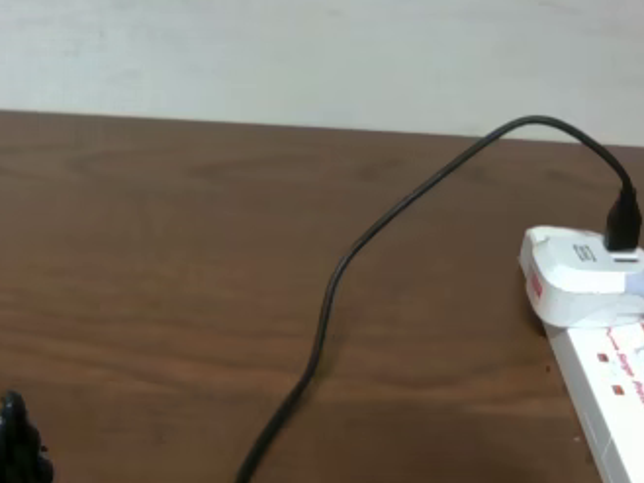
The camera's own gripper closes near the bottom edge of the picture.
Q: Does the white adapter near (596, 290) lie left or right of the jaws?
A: Right, I think.
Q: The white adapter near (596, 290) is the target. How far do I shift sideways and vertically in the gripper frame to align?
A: The gripper should go 13.0 cm to the right and 9.5 cm down.
